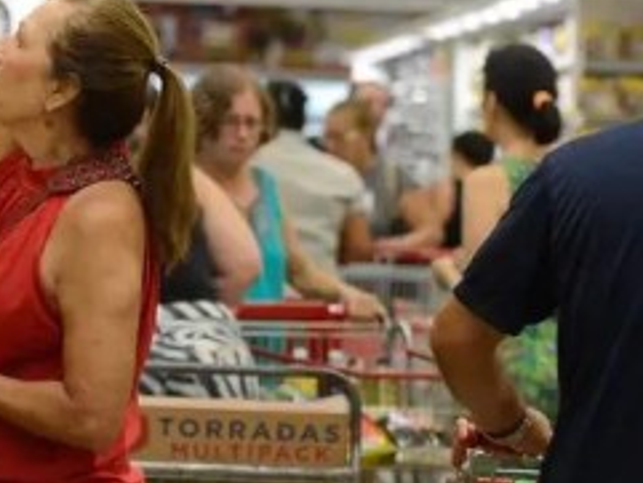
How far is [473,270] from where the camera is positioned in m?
2.91

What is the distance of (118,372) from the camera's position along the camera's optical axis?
3046 millimetres

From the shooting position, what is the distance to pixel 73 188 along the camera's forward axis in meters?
3.14

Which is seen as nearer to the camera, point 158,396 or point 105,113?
point 105,113

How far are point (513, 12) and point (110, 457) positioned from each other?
396 inches

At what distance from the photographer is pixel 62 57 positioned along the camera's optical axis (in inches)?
125

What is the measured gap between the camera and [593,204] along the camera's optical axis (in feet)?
9.23

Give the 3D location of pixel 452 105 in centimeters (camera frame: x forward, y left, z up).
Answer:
(1524, -91, 95)

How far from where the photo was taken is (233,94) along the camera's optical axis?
6094 millimetres

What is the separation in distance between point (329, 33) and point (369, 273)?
10.4 m

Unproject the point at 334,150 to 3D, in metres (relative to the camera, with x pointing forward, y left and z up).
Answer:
(11.41, -0.07, 0.47)

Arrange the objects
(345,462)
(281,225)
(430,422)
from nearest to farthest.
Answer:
(345,462) < (430,422) < (281,225)

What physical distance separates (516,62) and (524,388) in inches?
34.1

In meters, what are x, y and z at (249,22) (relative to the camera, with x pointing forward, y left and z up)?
(18.74, 0.62, 1.88)

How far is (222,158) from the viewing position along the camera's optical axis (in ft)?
20.2

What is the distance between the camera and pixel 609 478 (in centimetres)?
281

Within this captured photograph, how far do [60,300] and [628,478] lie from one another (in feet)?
2.76

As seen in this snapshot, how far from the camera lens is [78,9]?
10.5 feet

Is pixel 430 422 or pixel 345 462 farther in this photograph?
pixel 430 422

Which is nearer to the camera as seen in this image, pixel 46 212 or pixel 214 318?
pixel 46 212

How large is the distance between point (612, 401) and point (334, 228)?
522 cm

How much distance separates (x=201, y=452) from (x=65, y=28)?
1.32m

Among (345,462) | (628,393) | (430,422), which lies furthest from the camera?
(430,422)
